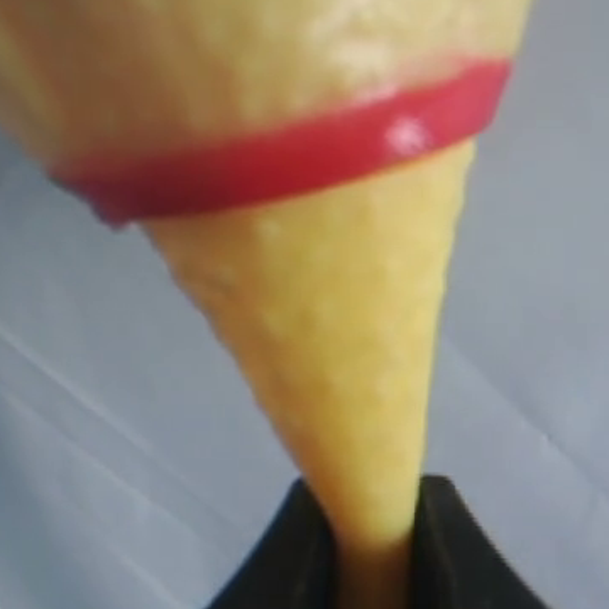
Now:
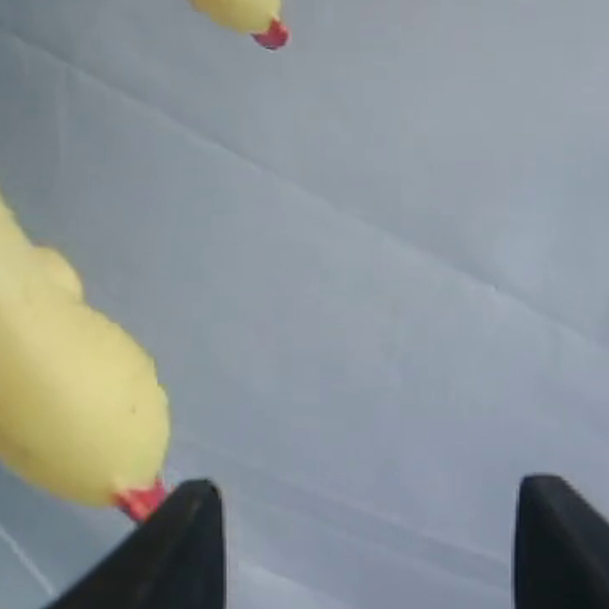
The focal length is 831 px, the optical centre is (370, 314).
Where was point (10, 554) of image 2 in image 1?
out of view
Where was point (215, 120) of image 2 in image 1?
hidden
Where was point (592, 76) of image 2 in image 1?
out of view
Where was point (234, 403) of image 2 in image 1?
[244, 462]
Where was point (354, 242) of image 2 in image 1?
hidden
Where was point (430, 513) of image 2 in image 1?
out of view
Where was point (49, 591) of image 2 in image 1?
out of view
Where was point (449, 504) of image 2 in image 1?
out of view
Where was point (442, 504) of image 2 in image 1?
out of view
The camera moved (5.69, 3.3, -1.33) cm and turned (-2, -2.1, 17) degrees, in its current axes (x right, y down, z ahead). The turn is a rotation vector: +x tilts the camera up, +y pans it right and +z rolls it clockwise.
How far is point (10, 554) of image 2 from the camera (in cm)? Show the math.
Match in image 1: out of view, so can't triangulate
Depth ≈ 65.0 cm
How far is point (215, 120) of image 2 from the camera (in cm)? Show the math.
Match in image 1: hidden, so can't triangulate
Depth ≈ 48.0 cm
